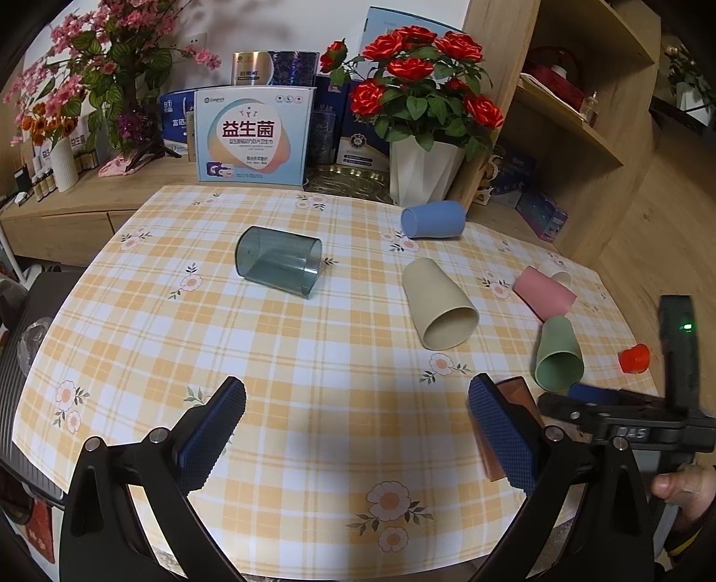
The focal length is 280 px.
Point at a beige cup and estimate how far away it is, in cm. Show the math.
Position in the image: (451, 328)
Edges: (417, 258), (457, 344)
Size in pixels = √((457 - 417)² + (344 - 258)²) = 95 px
Real size ≈ 12.1 cm
Depth = focal length · real size / size in pixels = 280 · 12.1 / 95 = 35.7 cm
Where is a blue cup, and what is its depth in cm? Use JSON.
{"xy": [441, 219], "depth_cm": 46.4}
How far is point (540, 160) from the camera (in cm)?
73.7
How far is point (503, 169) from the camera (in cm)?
72.7
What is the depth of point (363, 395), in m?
0.26
